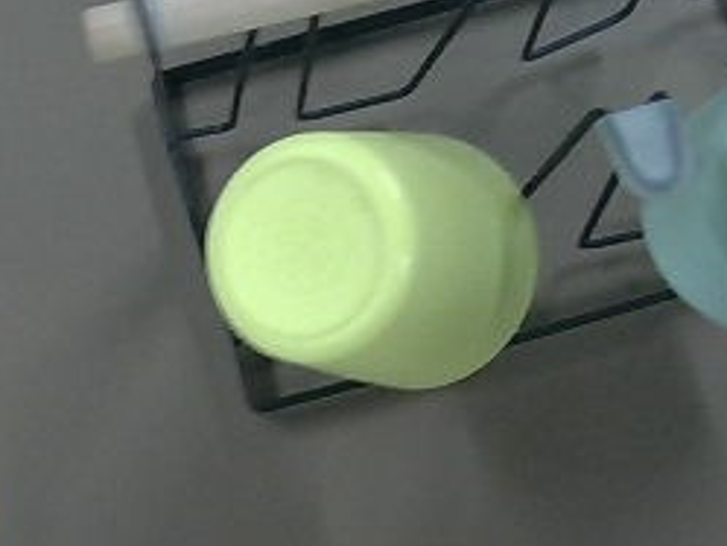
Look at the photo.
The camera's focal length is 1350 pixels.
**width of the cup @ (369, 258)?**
About 6.3 cm.

